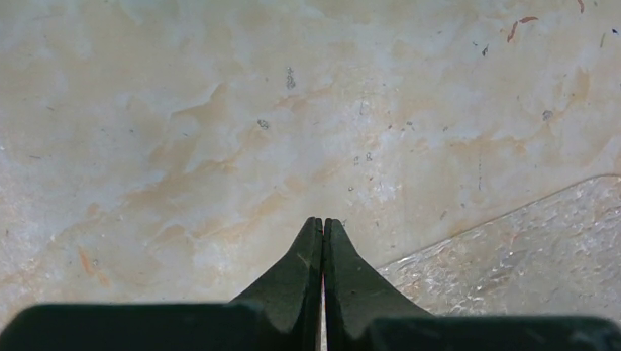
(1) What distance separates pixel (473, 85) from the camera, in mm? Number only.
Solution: 235
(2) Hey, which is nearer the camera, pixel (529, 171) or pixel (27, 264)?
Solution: pixel (27, 264)
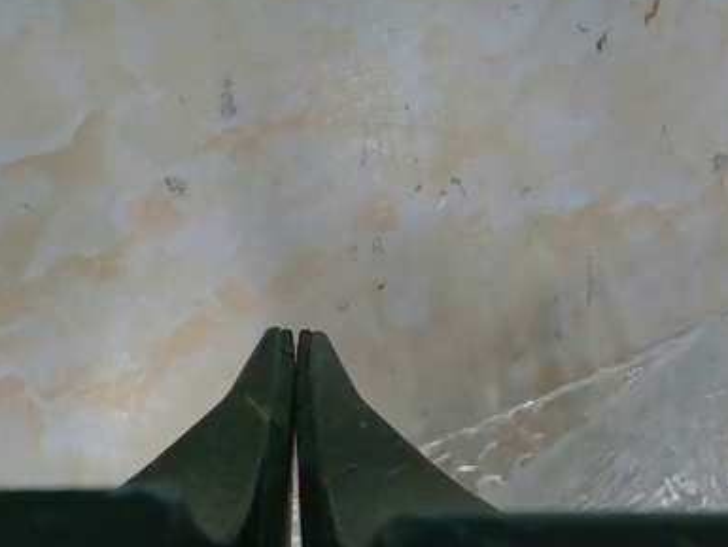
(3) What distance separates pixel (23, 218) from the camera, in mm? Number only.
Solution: 193
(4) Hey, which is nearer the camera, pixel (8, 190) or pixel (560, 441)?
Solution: pixel (8, 190)
